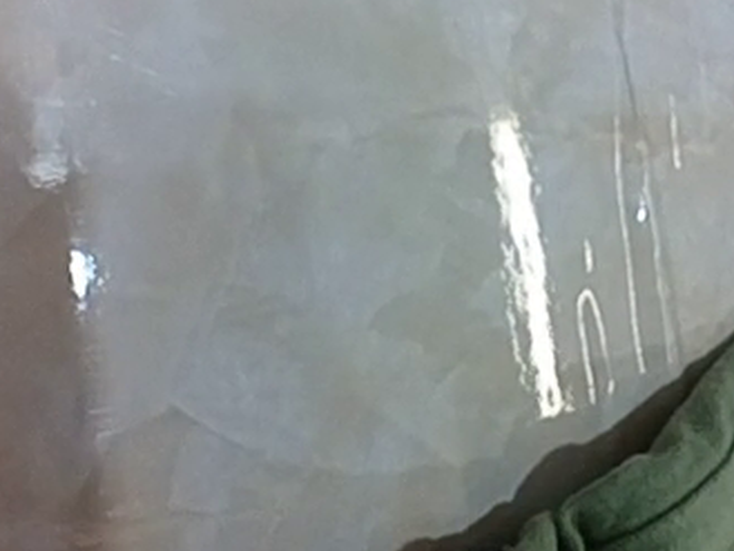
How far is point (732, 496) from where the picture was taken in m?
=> 0.123 meters, roughly.
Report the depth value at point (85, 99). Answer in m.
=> Its depth is about 0.081 meters.
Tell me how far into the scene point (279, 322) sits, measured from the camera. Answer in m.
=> Estimated at 0.091 meters.
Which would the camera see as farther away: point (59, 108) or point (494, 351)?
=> Point (494, 351) is more distant.
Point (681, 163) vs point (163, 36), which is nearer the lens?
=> Point (163, 36) is in front.
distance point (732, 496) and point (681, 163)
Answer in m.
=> About 0.062 meters, straight-line.
